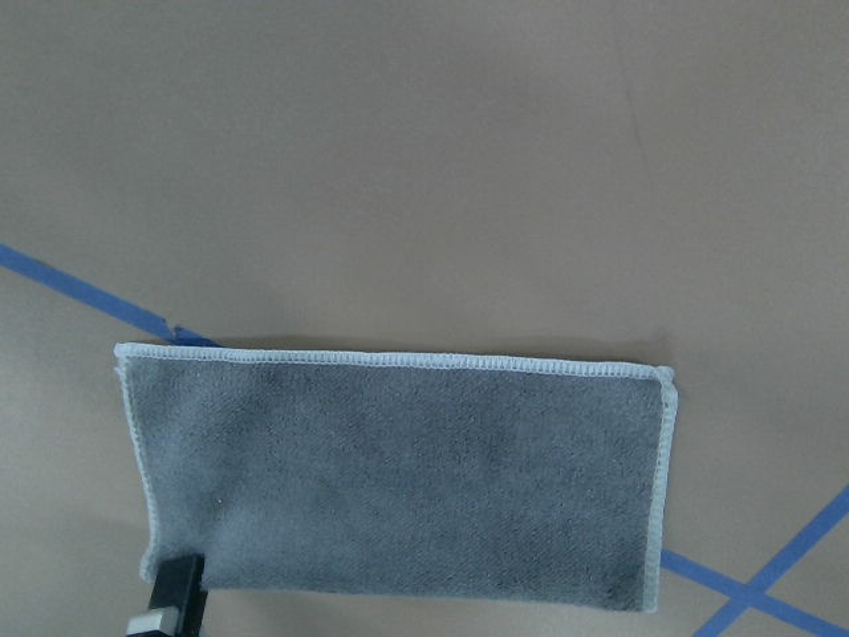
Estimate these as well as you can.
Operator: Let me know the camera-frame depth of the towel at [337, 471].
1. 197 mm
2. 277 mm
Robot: 2.
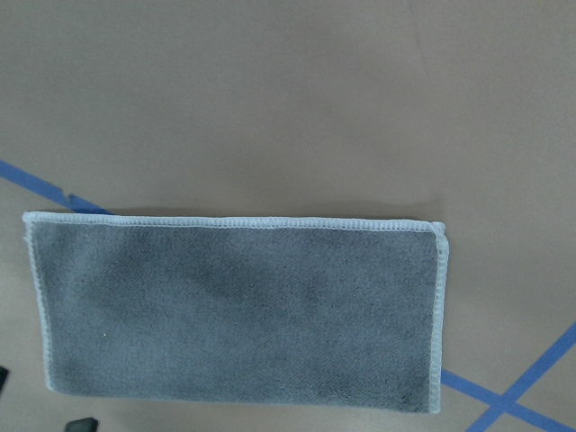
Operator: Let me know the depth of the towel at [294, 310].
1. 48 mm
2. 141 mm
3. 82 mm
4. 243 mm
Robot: 4.
